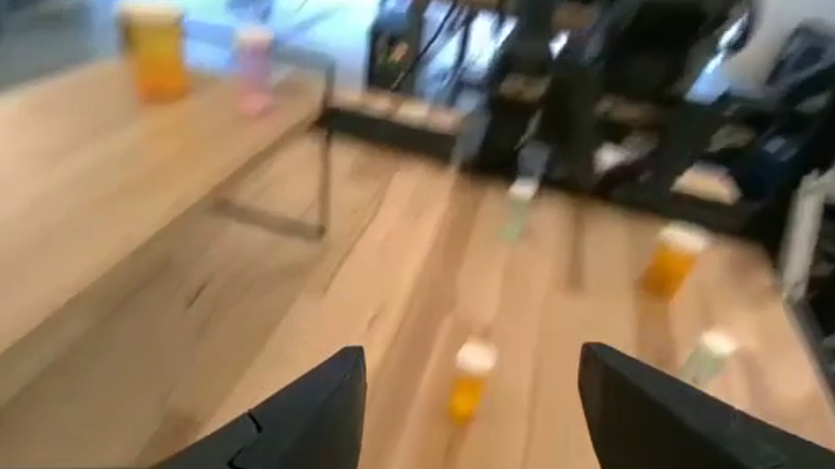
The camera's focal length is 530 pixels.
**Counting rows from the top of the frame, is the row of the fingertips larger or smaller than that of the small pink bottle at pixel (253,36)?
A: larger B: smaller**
A

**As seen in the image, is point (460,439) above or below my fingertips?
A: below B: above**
A

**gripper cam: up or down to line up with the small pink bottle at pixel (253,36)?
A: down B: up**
B

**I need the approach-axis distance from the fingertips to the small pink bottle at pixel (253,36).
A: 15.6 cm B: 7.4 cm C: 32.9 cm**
C

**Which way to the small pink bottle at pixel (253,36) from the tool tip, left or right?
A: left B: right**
A

